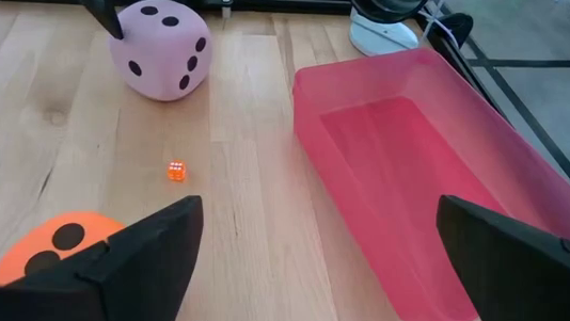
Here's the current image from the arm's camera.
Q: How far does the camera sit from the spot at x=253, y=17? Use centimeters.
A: Approx. 50.3 centimeters
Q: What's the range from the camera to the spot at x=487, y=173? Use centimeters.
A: Approx. 37.0 centimeters
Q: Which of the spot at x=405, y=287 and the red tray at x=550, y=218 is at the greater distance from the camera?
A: The red tray at x=550, y=218
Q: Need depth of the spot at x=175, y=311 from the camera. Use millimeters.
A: Approx. 91 millimeters
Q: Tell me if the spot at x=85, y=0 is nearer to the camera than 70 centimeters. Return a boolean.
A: True
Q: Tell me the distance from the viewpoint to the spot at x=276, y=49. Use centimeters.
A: Approx. 46.5 centimeters
